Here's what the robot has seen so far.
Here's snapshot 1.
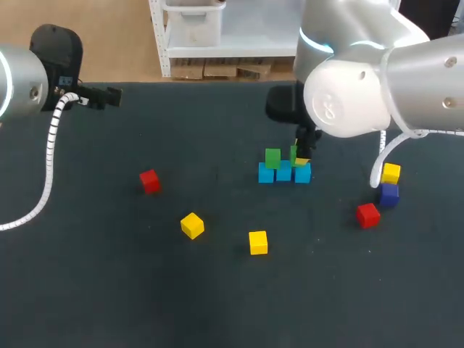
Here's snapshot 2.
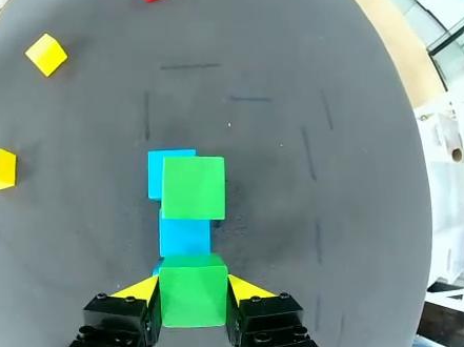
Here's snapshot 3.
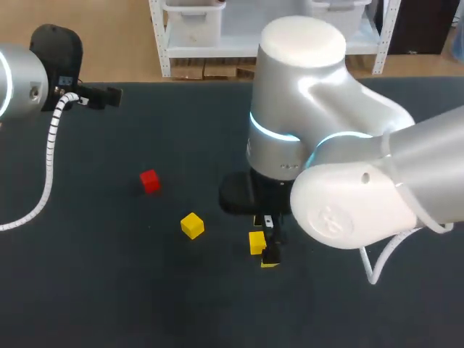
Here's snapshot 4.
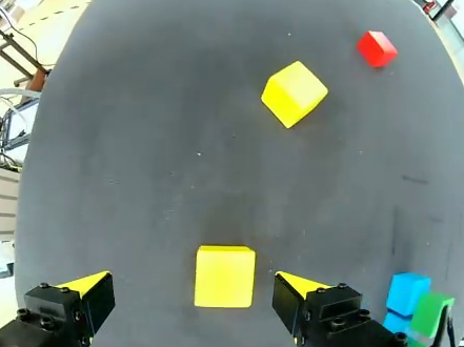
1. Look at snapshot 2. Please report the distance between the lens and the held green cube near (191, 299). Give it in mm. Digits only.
84
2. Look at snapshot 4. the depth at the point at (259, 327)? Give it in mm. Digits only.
122
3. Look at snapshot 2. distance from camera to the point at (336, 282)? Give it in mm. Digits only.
163
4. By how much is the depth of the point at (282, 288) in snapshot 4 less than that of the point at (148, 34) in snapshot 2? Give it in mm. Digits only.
85
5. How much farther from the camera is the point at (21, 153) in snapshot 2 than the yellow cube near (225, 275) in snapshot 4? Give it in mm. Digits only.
36
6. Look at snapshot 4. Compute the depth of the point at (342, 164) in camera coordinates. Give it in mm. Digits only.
150
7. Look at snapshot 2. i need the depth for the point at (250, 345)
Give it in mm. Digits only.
56
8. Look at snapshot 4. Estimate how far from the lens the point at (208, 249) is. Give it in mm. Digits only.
110
